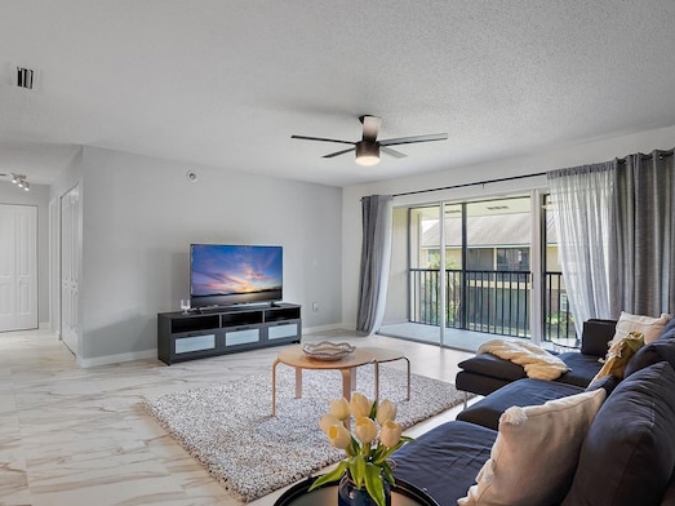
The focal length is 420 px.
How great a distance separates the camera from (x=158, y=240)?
496 cm

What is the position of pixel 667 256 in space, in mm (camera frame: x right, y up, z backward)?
(2899, -29, -3729)

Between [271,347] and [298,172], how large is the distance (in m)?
2.41

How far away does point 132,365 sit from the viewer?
449 centimetres

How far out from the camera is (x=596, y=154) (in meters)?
4.28

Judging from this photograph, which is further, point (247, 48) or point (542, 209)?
point (542, 209)

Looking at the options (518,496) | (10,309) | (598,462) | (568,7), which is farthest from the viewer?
(10,309)

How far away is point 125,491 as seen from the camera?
2.11m

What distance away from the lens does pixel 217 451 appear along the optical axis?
250cm

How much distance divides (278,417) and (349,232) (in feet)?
13.9

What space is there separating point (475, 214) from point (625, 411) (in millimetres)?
5805

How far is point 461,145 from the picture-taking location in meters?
4.40

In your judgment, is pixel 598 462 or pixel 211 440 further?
pixel 211 440

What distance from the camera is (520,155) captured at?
4.84 metres

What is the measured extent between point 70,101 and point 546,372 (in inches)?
157

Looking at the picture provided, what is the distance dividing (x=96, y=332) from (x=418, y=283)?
4.92m

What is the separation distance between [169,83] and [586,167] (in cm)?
392

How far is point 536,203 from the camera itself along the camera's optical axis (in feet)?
15.8

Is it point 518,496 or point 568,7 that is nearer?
point 518,496

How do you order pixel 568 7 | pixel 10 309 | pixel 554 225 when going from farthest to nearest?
pixel 10 309, pixel 554 225, pixel 568 7

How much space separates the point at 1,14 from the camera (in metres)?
2.05

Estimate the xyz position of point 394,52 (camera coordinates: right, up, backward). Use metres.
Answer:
(0.33, 1.18, -2.46)

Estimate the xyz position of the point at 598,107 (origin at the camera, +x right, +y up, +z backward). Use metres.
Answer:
(2.07, 1.15, -3.37)
